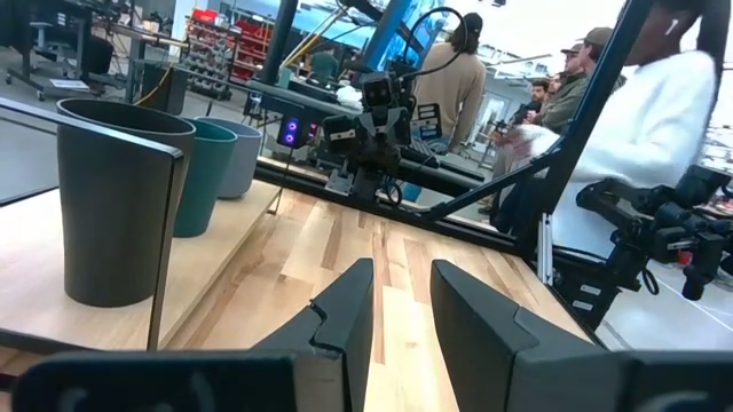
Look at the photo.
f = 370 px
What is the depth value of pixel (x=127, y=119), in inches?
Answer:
10.6 inches
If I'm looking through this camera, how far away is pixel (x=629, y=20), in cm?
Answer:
55.6 centimeters
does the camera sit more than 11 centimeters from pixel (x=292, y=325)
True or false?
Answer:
False
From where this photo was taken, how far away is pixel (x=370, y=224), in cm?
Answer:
70.7 centimeters
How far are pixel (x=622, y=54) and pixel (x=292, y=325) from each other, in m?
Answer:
0.710 meters
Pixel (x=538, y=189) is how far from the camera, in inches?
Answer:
31.5 inches
